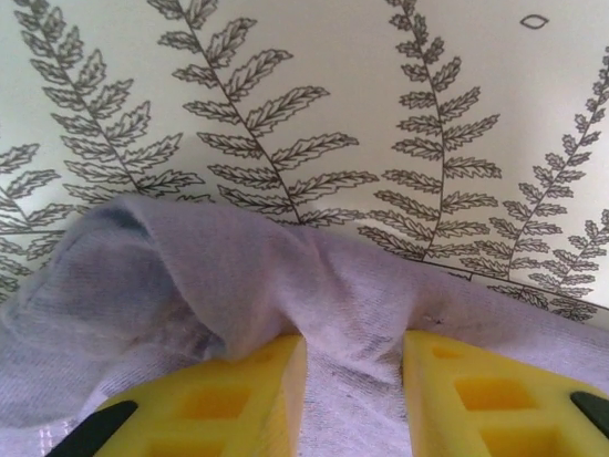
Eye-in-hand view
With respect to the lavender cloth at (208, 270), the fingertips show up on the right side of the frame.
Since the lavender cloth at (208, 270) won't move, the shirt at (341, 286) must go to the left in the image to meet it.
